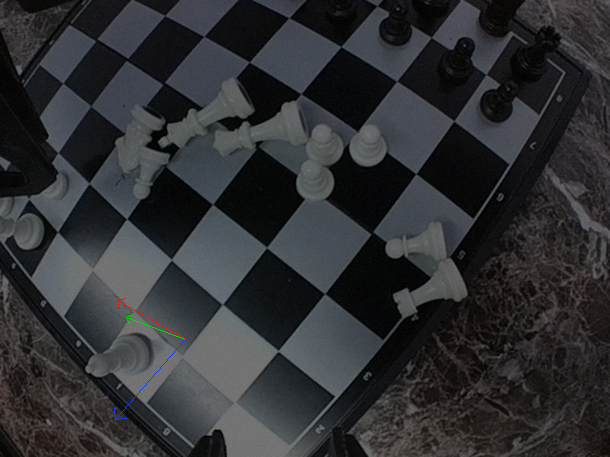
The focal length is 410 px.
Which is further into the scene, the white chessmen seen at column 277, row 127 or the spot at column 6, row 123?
Probably the white chessmen seen at column 277, row 127.
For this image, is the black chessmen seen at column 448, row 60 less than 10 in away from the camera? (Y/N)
Y.
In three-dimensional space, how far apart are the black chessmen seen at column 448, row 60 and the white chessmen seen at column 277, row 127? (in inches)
That's roughly 3.3 in.
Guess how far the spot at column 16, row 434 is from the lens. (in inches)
Roughly 7.7 in from the viewpoint.
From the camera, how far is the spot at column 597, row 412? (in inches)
About 6.4 in.
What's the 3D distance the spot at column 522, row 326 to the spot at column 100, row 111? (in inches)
~9.4 in
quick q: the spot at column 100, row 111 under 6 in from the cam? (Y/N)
N.
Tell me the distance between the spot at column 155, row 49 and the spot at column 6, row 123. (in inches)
I get 4.2 in.
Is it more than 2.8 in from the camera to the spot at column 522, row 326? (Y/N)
Y.
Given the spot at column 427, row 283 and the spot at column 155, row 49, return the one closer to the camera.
It looks like the spot at column 427, row 283 is nearer.
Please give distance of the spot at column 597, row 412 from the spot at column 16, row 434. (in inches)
Looks like 13.6 in.
